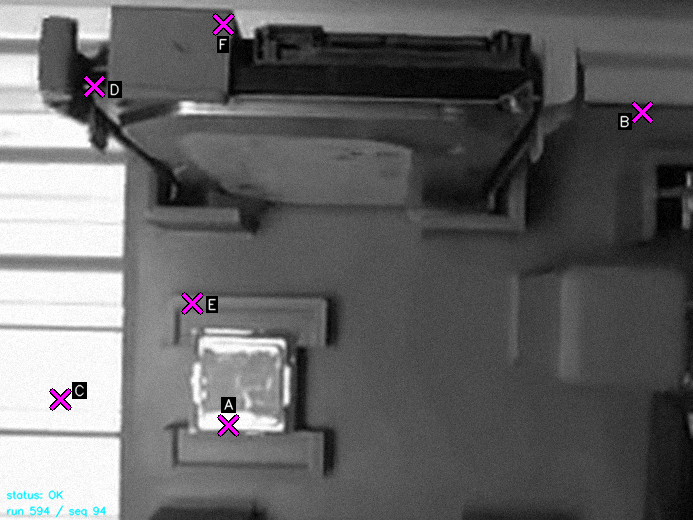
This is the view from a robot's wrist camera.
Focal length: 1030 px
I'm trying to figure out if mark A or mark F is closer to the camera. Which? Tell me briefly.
Looks like mark F.

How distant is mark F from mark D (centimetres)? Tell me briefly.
Roughly 3.2 centimeters.

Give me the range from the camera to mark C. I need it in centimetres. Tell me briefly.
It's 37.5 centimeters away.

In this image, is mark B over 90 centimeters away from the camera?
no

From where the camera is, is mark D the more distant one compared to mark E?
no

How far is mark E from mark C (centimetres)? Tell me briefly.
6.4 centimeters

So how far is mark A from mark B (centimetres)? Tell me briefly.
Roughly 18.7 centimeters.

